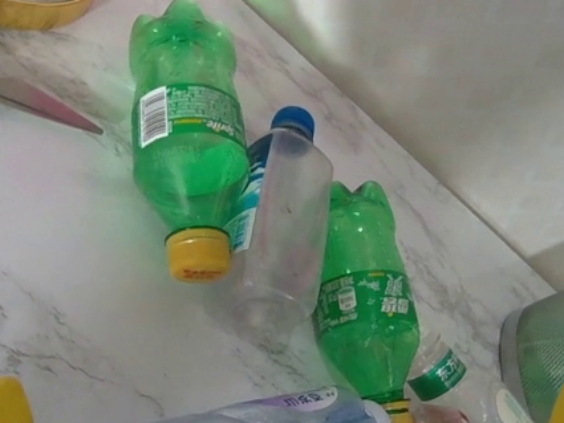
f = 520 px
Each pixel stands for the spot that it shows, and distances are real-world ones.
The point at (x=423, y=80) lies at a distance from the point at (x=511, y=9) of about 9.3 centimeters.
Measured from the camera, the closer of the point at (x=85, y=345) and the point at (x=165, y=59) is the point at (x=85, y=345).
Measured from the camera, the point at (x=423, y=80) is 49.7 centimeters away.
The distance between the lens and the point at (x=511, y=9) is 43.5 centimeters.
